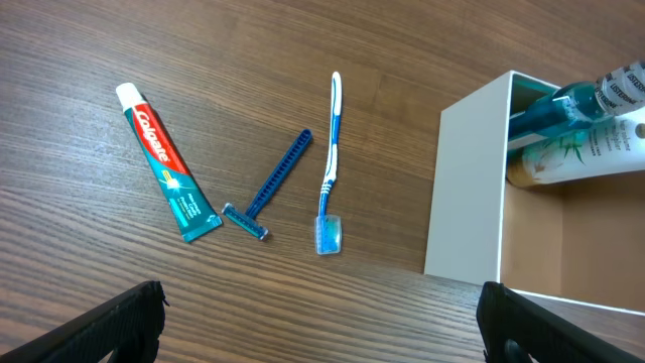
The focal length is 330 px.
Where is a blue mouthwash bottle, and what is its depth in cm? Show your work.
Position in the image: (588, 102)
Edge pixels: (569, 85), (584, 129)
Apparent size = √((584 - 569)² + (129 - 85)²) = 46 px
True size ≈ 3.6 cm
Distance from the camera = focal length × true size / apparent size = 330 × 3.6 / 46 = 25.8 cm
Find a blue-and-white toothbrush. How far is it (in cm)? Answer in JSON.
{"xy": [328, 222], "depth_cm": 31.5}
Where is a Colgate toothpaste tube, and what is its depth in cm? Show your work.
Position in the image: (198, 218)
Edge pixels: (129, 82), (204, 233)
Apparent size = √((204 - 129)² + (233 - 82)²) = 169 px
True size ≈ 14.6 cm
Distance from the camera = focal length × true size / apparent size = 330 × 14.6 / 169 = 28.5 cm
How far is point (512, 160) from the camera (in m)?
0.382
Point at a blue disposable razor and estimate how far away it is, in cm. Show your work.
Position in the image: (245, 220)
Edge pixels: (242, 226), (309, 130)
Apparent size = √((309 - 242)² + (226 - 130)²) = 117 px
True size ≈ 11.1 cm
Distance from the camera = focal length × true size / apparent size = 330 × 11.1 / 117 = 31.3 cm
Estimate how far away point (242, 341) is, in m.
0.284
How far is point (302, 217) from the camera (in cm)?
31.5
